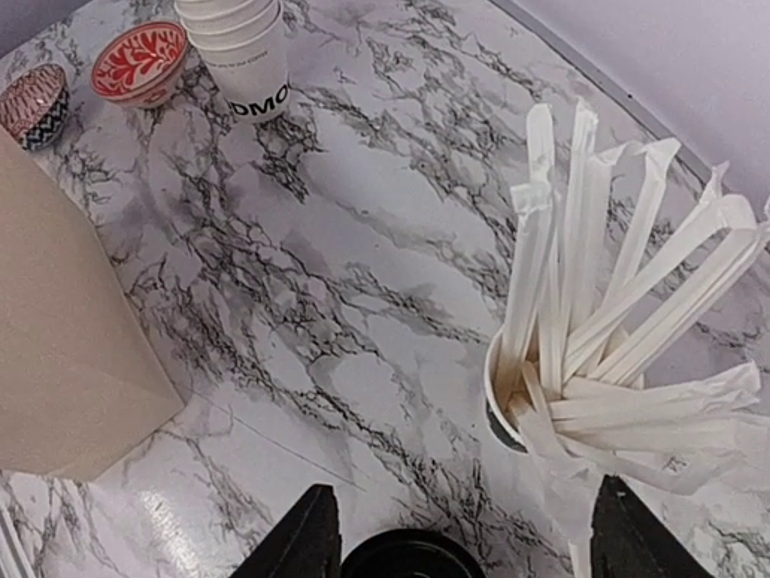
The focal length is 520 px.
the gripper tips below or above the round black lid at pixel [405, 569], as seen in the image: above
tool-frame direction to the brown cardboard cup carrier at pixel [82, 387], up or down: down
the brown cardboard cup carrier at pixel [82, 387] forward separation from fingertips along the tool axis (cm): 11.3
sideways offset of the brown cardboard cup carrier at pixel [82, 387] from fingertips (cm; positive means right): -21.5
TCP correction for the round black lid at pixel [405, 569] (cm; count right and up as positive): [-3.2, -18.5]
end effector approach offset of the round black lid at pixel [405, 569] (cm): 8.6
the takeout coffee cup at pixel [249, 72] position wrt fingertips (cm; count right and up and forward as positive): [-18.1, 4.9, 36.7]
